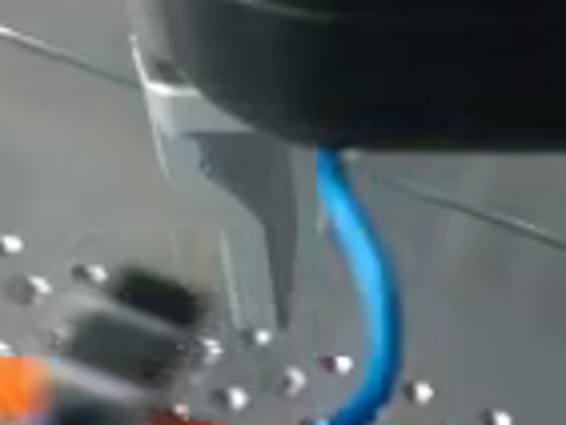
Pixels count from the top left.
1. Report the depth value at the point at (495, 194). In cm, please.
Looks like 34.2 cm.
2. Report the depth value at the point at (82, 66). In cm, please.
Looks like 33.8 cm.
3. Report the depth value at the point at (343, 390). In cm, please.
Looks like 27.8 cm.
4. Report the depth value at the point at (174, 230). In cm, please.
Looks like 30.3 cm.
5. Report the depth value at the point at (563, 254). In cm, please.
Looks like 33.1 cm.
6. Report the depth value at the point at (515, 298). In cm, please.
Looks like 31.4 cm.
